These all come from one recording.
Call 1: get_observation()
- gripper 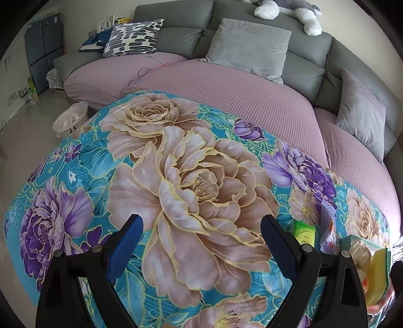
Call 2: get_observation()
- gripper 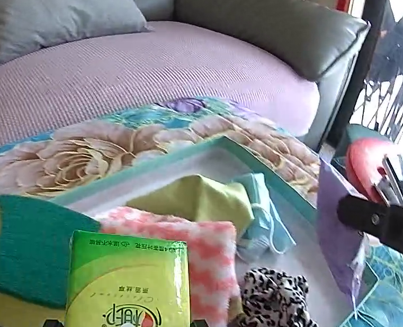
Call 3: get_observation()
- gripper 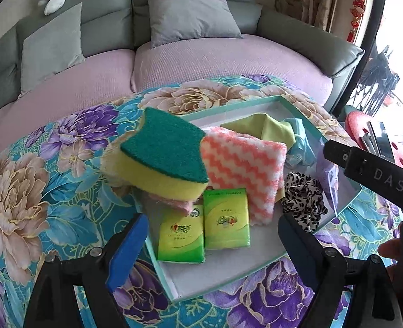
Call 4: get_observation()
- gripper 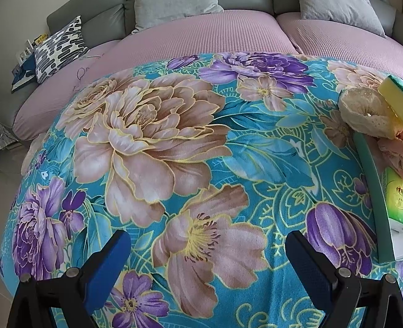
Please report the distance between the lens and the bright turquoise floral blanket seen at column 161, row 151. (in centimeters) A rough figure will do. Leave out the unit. 24
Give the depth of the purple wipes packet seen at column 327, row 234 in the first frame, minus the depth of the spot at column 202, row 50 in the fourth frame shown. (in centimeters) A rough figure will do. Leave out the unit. -23
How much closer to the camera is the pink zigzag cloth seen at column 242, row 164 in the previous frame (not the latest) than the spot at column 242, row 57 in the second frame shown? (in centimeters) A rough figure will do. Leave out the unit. 56
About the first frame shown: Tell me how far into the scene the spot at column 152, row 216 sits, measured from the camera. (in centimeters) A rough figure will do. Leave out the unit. 20
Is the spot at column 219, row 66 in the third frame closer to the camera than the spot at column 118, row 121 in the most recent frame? No.
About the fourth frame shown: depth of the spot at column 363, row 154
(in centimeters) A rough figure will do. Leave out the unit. 16
